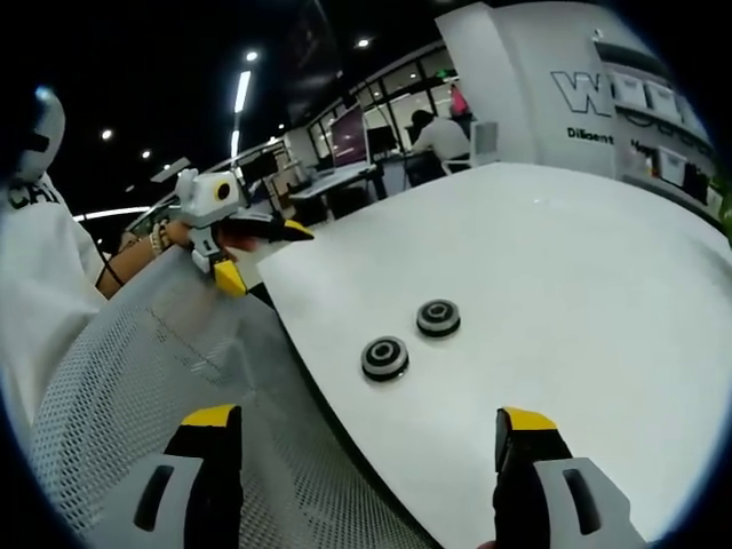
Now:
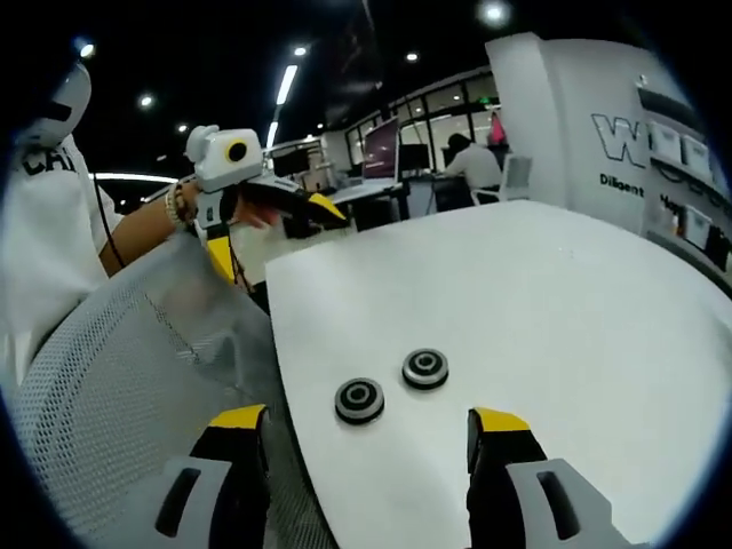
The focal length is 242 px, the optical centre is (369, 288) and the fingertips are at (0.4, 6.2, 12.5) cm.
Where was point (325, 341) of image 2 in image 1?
[336, 315]
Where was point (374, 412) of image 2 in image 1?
[401, 365]
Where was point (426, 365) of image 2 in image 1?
[438, 313]
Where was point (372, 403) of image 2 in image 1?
[397, 357]
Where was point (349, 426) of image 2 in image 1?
[378, 383]
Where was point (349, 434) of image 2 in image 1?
[379, 390]
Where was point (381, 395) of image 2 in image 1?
[404, 348]
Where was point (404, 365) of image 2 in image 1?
[417, 317]
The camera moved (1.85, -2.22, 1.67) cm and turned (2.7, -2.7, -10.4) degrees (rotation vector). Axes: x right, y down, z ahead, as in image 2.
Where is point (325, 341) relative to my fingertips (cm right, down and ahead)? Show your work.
Match in image 1: (336, 315)
Lens distortion: too large to triangulate
Estimated depth ≈ 28.8 cm
Right of the camera ≈ -5.4 cm
Down from the camera ≈ 6.5 cm
From the fingertips = (right, down, depth) - fingertips = (-5.4, 6.5, 28.8) - (0.4, 6.2, 12.5) = (-5.8, 0.3, 16.3) cm
Between the fingers? no
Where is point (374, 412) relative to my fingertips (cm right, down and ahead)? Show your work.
Match in image 1: (401, 365)
Lens distortion: too large to triangulate
Estimated depth ≈ 17.7 cm
Right of the camera ≈ 0.4 cm
Down from the camera ≈ 10.0 cm
From the fingertips = (right, down, depth) - fingertips = (0.4, 10.0, 17.7) - (0.4, 6.2, 12.5) = (0.0, 3.8, 5.2) cm
Between the fingers? no
